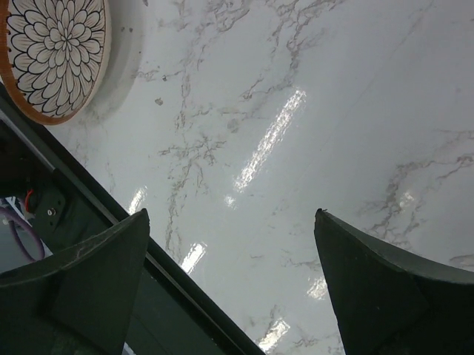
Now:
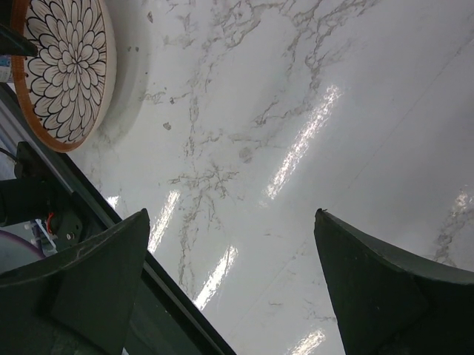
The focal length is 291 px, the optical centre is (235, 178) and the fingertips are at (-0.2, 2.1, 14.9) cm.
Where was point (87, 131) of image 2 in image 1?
[77, 105]
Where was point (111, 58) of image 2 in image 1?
[108, 35]
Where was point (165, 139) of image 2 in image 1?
[157, 114]
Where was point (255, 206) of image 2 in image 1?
[241, 171]
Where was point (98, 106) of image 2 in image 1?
[90, 82]
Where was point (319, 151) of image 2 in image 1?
[296, 121]
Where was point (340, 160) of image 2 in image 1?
[313, 127]
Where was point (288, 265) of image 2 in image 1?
[268, 221]
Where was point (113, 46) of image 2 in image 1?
[109, 25]
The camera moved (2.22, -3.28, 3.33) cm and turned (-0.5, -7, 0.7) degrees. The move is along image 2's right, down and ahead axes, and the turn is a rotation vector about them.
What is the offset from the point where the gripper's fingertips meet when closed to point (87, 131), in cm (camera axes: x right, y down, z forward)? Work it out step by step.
In image 1: (77, 105)
Lens distortion: small
With the camera's turn undone = (77, 105) rotated by (0.5, 7, -0.7) degrees = (119, 108)
Shift in x = 119 - 87 = 32 px
Pixels from centre = 119 - 235 = -116 px
Depth = (focal length * move right - pixels from centre * move ahead) / shift = (291 * 2.22 - (-116) * 3.33) / 32 = (646.02 - (-386.28)) / 32 = 1032.3 / 32 = 32.3 cm
Right of the camera ≈ -16.7 cm
Down from the camera ≈ -5.3 cm
Offset = (right, down, depth) - fingertips = (-16.7, -5.3, 32.3) - (-0.2, 2.1, 14.9) = (-16.5, -7.4, 17.4) cm
Between the fingers? no
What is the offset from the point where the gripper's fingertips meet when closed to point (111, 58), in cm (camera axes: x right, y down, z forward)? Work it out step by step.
In image 1: (108, 35)
Lens distortion: small
With the camera's turn undone = (108, 35) rotated by (0.5, 7, -0.7) degrees = (146, 40)
Shift in x = 146 - 111 = 35 px
Pixels from centre = 146 - 235 = -89 px
Depth = (focal length * move right - pixels from centre * move ahead) / shift = (291 * 2.22 - (-89) * 3.33) / 35 = (646.02 - (-296.37)) / 35 = 942.39 / 35 = 26.9 cm
Right of the camera ≈ -11.6 cm
Down from the camera ≈ -11.3 cm
Offset = (right, down, depth) - fingertips = (-11.6, -11.3, 26.9) - (-0.2, 2.1, 14.9) = (-11.4, -13.4, 12.0) cm
Between the fingers? no
